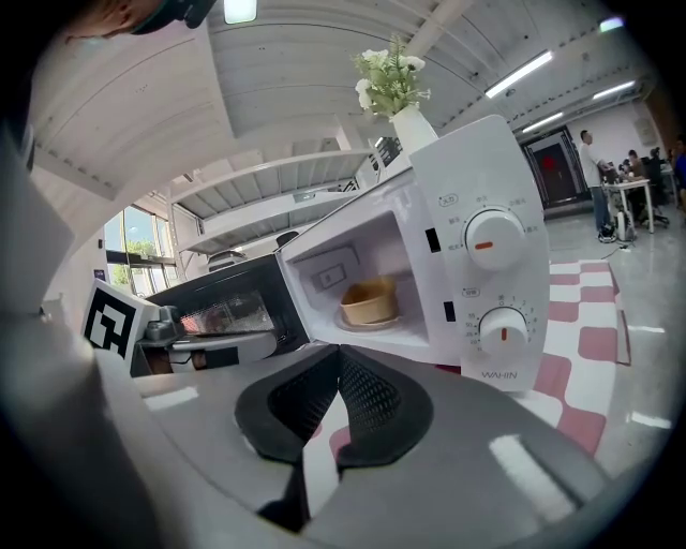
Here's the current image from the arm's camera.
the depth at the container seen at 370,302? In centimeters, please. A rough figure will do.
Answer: approx. 28 centimeters
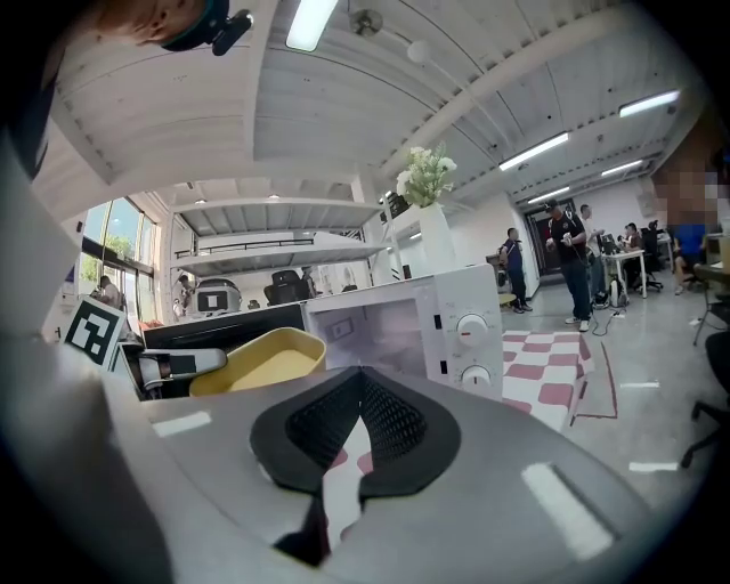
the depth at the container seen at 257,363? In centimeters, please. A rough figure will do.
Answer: approx. 21 centimeters
